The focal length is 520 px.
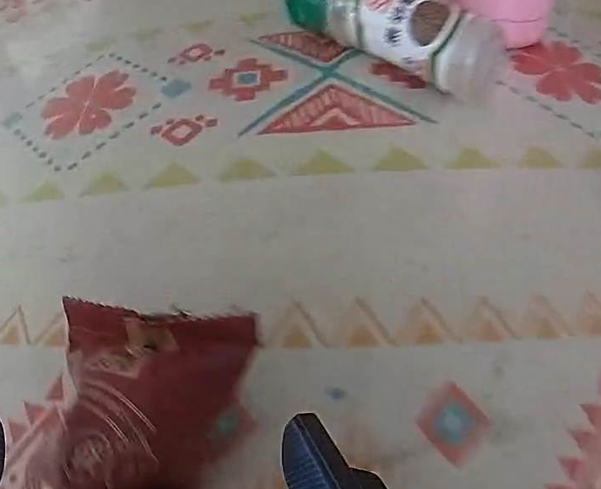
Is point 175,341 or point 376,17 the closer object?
point 175,341

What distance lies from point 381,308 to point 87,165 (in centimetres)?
14.5

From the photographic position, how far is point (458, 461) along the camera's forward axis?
0.136 m

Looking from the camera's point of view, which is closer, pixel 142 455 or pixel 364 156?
pixel 142 455

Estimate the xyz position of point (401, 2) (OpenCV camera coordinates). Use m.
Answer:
(0.049, -0.102, 0.205)

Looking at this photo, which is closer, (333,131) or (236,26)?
(333,131)

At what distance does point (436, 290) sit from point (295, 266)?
4.9 centimetres

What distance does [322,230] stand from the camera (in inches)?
7.33

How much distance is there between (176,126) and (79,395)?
0.144 metres

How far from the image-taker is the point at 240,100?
0.233 meters

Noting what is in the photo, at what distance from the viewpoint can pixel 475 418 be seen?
0.470ft

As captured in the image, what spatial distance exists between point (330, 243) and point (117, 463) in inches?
4.14

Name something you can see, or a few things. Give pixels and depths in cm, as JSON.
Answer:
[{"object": "dark red snack bag", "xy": [143, 420], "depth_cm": 11.0}]

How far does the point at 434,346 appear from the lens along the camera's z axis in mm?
157

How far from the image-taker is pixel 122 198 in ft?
0.671

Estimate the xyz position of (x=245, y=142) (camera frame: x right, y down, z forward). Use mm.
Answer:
(-22, -43, 216)

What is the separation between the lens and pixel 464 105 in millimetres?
219

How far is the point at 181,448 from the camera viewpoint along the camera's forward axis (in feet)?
0.371
